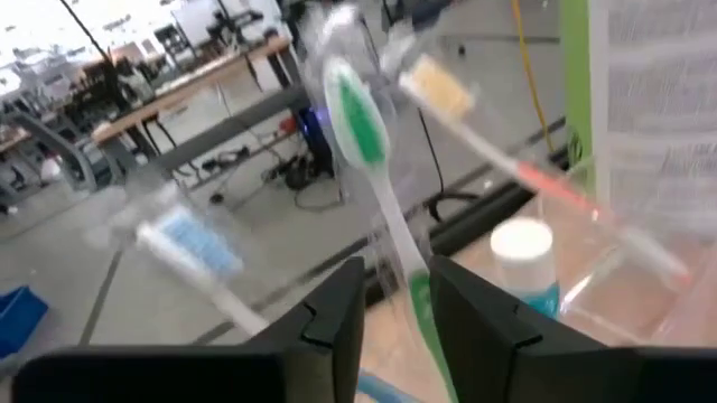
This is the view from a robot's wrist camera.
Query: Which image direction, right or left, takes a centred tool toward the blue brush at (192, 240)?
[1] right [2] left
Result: 2
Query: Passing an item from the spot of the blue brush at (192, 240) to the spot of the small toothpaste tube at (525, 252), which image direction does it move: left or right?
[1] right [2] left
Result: 1
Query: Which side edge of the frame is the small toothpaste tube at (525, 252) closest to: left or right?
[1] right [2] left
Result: 1
